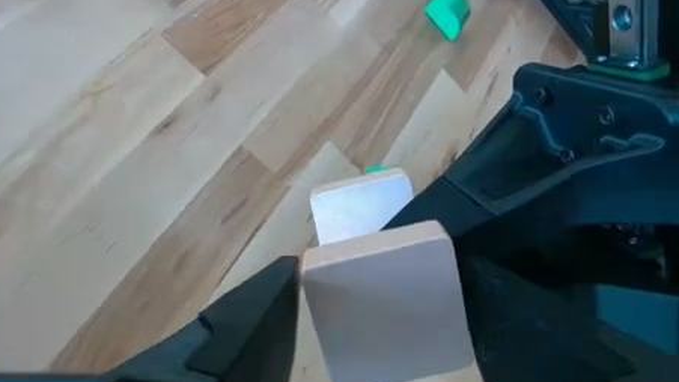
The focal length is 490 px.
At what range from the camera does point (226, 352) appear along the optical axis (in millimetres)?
64

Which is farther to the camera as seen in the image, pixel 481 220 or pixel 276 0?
pixel 276 0

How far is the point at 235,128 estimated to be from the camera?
0.318m

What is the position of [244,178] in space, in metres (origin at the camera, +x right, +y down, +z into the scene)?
(-0.061, -0.008, 0.313)

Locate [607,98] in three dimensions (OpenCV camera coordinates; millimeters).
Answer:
(62, -21, 111)

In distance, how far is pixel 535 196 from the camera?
11.4cm

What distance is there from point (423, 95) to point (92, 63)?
253 millimetres

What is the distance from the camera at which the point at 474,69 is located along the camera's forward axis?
0.462 metres

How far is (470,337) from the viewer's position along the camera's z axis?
0.101 meters

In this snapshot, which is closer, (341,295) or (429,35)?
(341,295)

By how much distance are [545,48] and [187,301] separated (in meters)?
0.463

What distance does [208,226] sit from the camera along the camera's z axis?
11.56 inches

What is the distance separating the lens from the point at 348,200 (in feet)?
0.453

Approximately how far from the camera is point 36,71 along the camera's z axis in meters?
0.265

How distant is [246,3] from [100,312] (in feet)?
0.736

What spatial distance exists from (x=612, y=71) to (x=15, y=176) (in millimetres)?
266

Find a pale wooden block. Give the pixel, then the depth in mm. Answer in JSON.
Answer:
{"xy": [386, 304], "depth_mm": 98}

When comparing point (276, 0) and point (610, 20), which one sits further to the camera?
point (276, 0)
